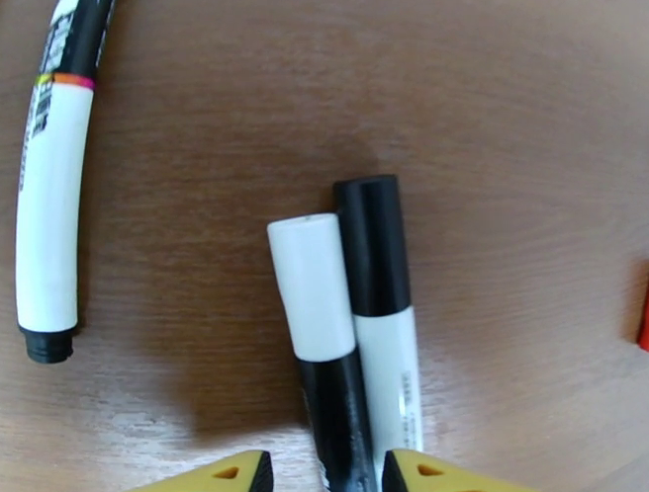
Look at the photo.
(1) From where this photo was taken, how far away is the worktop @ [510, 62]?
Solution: 10.7 centimetres
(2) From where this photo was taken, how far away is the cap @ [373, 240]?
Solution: 9.1 centimetres
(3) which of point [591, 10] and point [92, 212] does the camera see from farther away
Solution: point [591, 10]
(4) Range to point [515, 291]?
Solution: 11.7 centimetres
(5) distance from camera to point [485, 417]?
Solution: 12.1 centimetres
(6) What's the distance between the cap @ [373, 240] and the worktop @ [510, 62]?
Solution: 7.3 centimetres
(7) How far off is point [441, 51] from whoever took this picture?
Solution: 10.2 centimetres
